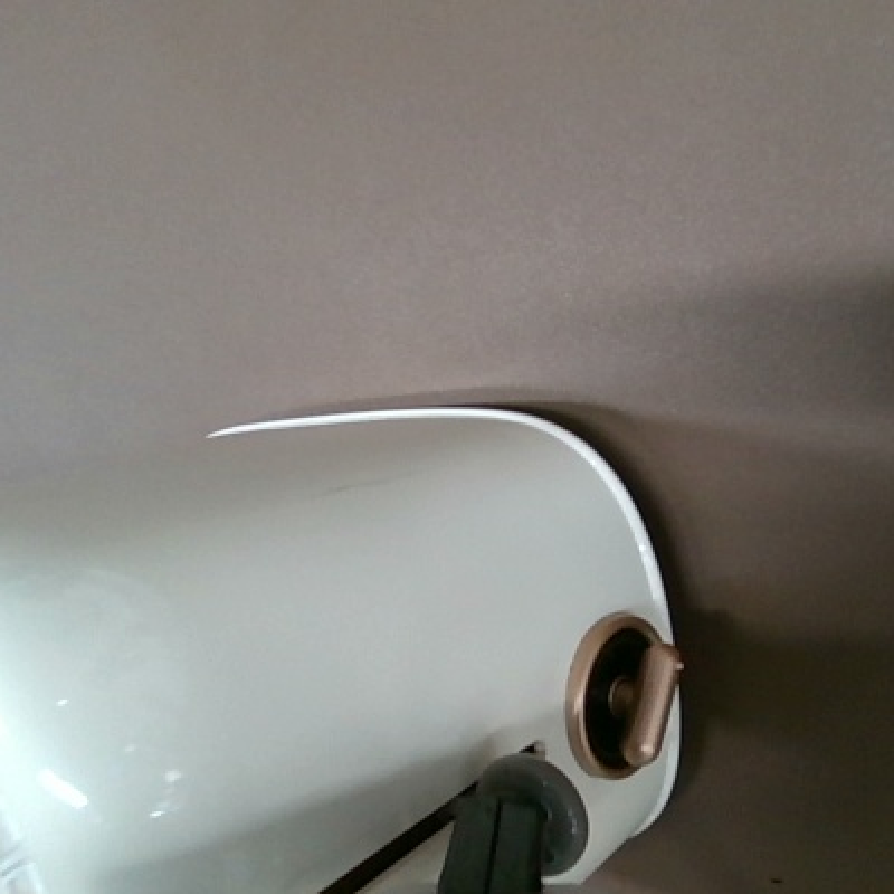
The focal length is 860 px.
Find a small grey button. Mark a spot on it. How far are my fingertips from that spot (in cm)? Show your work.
Where the fingertips would meet: pixel (510, 834), depth ≈ 15.5 cm
Small grey button: pixel (564, 819), depth ≈ 15.9 cm
Forward = object depth - fingertip depth = 15.9 - 15.5 = 0.4 cm
Right of the fingertips ≈ 1.0 cm
Down from the fingertips ≈ -0.1 cm
Distance = sqrt(forward^2 + right^2 + down^2) = sqrt(0.4^2 + 1.0^2 + (-0.1)^2) = 1.1 cm
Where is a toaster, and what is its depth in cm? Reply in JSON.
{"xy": [289, 649], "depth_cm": 14.8}
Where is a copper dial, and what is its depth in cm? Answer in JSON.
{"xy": [626, 698], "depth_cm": 20.3}
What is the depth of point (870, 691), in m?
0.213
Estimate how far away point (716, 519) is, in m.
0.226
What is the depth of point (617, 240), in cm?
22.1
